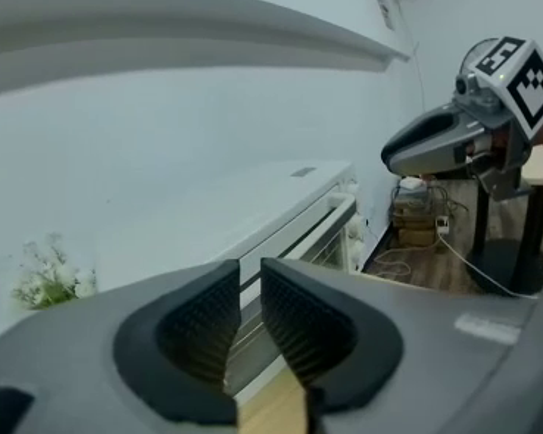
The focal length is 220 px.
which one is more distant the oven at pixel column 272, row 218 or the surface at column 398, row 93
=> The surface at column 398, row 93
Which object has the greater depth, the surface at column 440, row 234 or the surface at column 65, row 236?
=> The surface at column 440, row 234
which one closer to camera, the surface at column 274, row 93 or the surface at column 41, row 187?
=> The surface at column 41, row 187
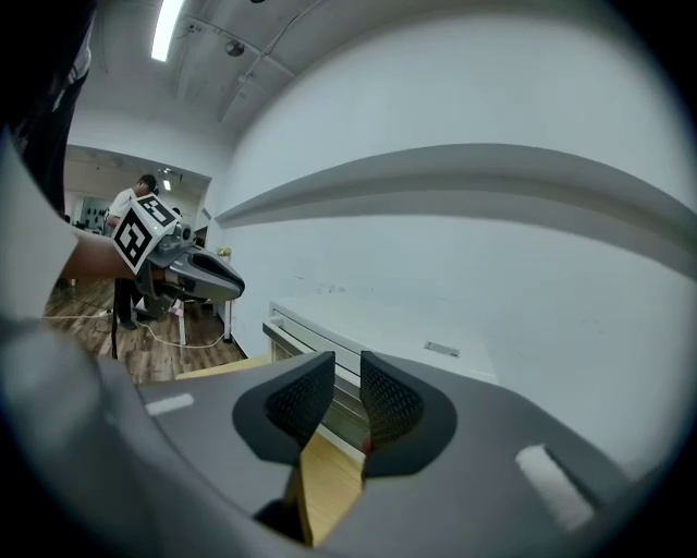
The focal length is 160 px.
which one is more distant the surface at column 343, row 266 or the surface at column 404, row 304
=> The surface at column 343, row 266
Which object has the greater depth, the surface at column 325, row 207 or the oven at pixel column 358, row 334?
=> The surface at column 325, row 207
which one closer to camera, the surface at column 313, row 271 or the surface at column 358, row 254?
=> The surface at column 358, row 254
